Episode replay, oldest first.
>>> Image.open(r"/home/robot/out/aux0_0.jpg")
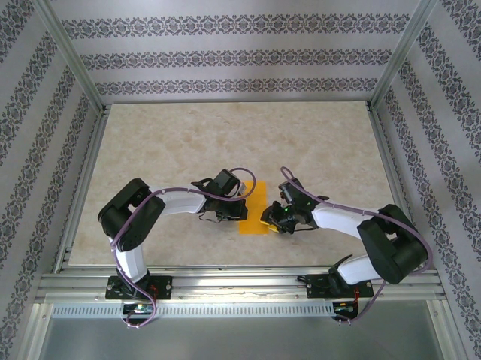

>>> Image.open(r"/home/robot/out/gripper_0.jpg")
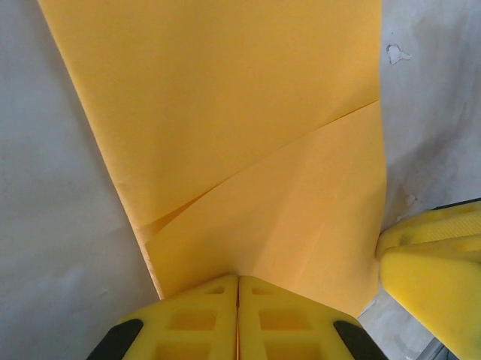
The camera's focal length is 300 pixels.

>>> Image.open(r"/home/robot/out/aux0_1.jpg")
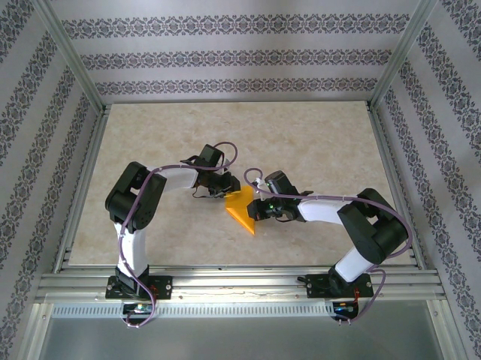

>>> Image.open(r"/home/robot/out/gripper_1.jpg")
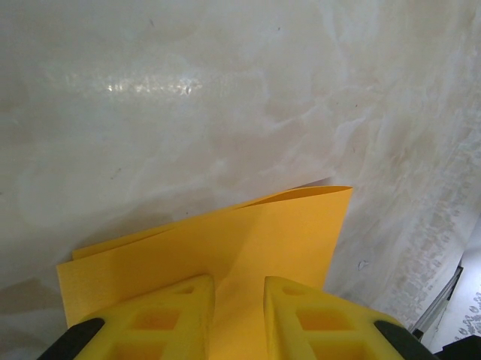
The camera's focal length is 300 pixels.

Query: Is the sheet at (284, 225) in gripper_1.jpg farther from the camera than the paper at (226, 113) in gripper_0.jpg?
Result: yes
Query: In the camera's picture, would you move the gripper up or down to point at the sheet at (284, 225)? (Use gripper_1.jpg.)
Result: up
